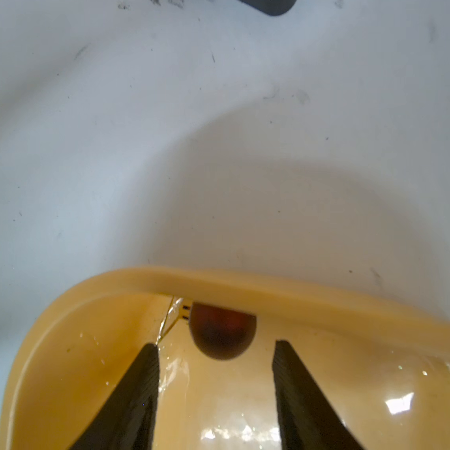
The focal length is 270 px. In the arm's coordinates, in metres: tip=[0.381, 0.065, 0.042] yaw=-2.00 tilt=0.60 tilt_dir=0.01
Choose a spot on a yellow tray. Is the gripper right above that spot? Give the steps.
Yellow tray: at (423, 383)
Going straight down, the gripper lands at: (230, 329)
Error right in the picture: about 0.075 m
Error up in the picture: about -0.011 m
Picture right, in the arm's axes = (cos(yaw), sin(yaw)) = (cos(-2.00), sin(-2.00)) = (-0.416, -0.909)
Picture up, in the arm's axes = (-sin(yaw), cos(yaw)) = (0.909, -0.416)
Move = error right * picture right + error up * picture up = 0.075 * (-0.416, -0.909) + (-0.011) * (0.909, -0.416) = (-0.041, -0.064) m
Target = tip + move = (0.381, 0.065) + (-0.041, -0.064) = (0.340, 0.001) m
Distance to move = sqrt((-0.041)^2 + (-0.064)^2) = 0.076 m
Lined up (within 0.02 m)? 0.076 >= 0.02, so no
